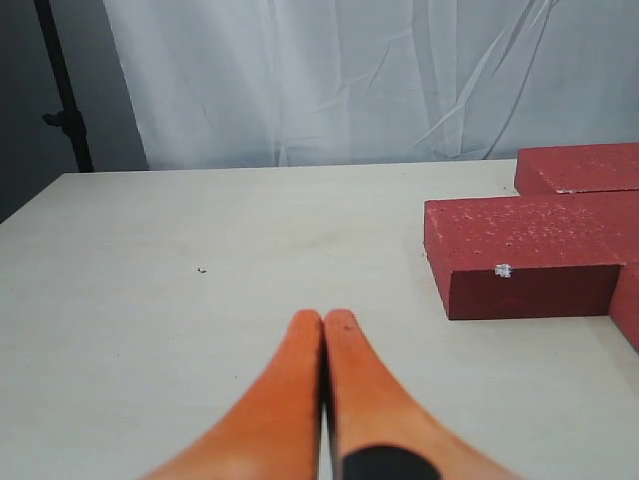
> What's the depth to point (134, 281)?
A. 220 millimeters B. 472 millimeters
B.
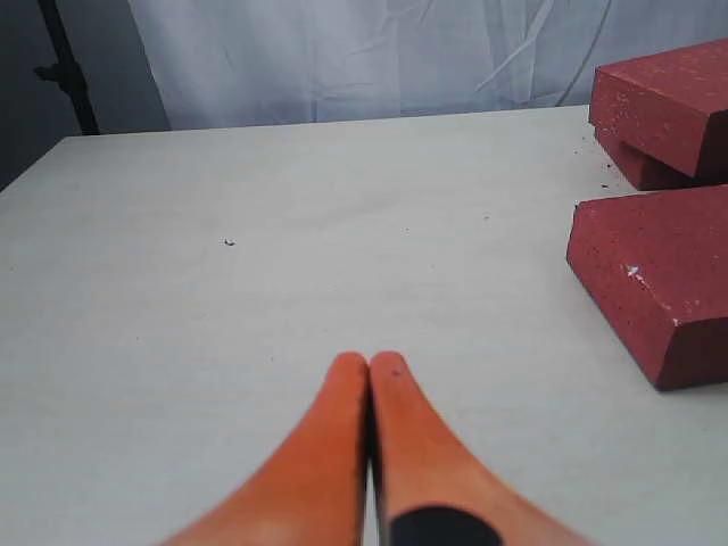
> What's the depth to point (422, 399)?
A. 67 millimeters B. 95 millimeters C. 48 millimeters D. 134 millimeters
B.
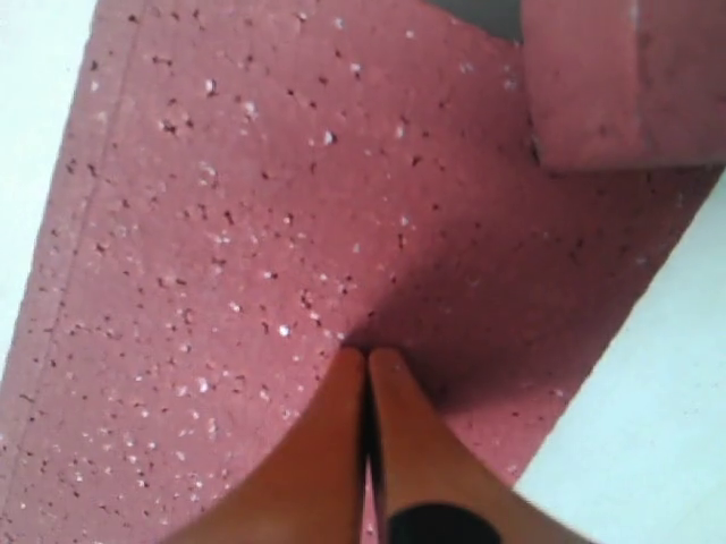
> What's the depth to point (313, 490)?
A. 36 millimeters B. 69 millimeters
B.
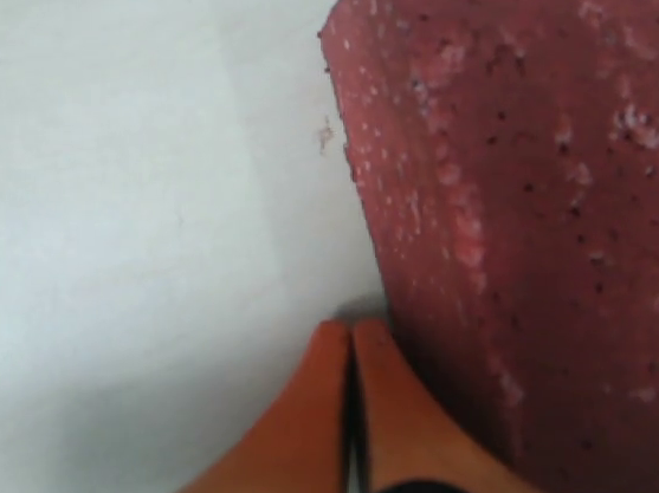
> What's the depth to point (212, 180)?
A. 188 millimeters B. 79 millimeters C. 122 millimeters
C.
